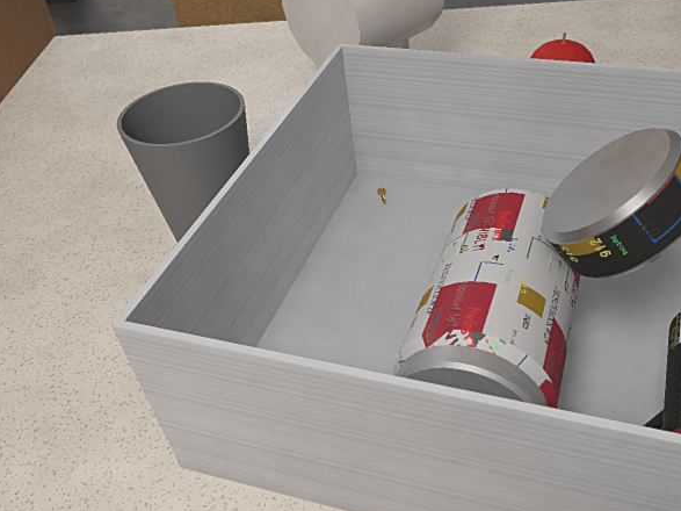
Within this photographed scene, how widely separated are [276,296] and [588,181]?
0.22 meters

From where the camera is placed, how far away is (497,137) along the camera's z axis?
0.53m

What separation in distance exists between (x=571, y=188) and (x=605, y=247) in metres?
0.06

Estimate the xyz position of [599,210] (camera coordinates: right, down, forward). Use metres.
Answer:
(0.128, -0.022, 0.336)

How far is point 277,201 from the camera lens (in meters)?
0.46

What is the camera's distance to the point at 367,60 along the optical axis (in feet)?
1.74

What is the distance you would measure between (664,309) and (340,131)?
27.4cm

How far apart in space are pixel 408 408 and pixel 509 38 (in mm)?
603

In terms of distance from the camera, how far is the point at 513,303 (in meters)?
0.34

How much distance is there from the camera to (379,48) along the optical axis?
52.0 cm

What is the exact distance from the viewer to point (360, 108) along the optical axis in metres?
0.56

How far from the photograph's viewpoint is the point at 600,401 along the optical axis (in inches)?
15.79

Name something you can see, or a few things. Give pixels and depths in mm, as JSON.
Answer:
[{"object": "jar", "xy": [495, 306], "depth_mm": 340}, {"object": "cup", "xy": [190, 163], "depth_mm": 470}, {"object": "can", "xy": [627, 203], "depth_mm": 322}]

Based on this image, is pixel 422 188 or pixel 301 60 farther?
pixel 301 60

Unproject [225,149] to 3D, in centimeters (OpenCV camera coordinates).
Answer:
(-7.7, -7.2, 47.7)

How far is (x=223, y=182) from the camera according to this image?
49.3 cm
